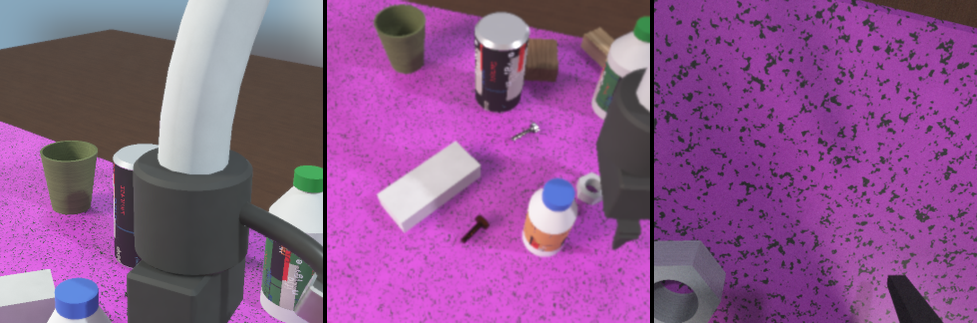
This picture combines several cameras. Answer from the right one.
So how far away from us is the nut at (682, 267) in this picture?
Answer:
Maybe 5.0 inches.
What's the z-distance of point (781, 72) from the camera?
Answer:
5.0 inches or so.
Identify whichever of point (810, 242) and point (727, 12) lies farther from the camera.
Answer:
I think point (810, 242).
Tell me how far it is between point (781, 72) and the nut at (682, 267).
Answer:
About 3.1 inches apart.
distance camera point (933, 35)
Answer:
Roughly 5.0 inches from the viewpoint.
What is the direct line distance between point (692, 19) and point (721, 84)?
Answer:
Roughly 0.9 inches.
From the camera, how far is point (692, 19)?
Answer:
About 4.6 inches from the camera.
